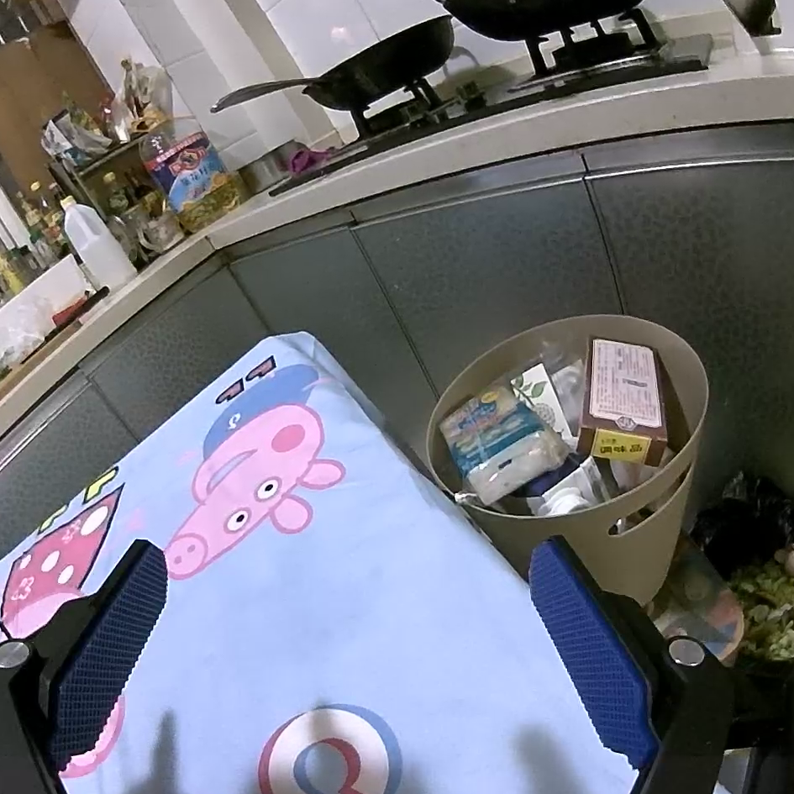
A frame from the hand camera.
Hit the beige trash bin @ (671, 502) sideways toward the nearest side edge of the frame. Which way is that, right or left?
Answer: right
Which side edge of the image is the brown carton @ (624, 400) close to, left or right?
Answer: right
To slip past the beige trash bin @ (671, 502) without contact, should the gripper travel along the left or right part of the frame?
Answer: left
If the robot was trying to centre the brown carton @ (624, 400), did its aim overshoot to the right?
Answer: no
